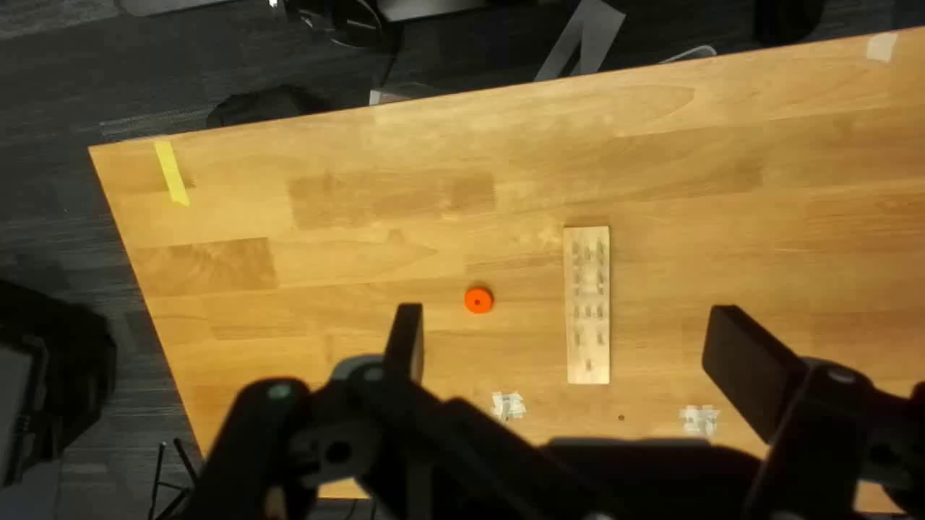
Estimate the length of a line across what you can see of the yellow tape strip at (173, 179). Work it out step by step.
Real span ~ 8.8 cm
Edges: (161, 140), (181, 204)
Apparent span = sqrt((181 - 161)**2 + (204 - 140)**2) = 67 px
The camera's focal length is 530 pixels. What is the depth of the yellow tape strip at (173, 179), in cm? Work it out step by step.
Depth = focal length * real span / apparent span = 530 * 8.8 / 67 = 69.6 cm
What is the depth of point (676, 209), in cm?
61.0
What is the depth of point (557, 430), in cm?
74.8
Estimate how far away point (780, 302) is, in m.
0.626
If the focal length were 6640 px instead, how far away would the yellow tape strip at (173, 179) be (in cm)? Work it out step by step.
Depth = focal length * real span / apparent span = 6640 * 8.8 / 67 = 872.1 cm
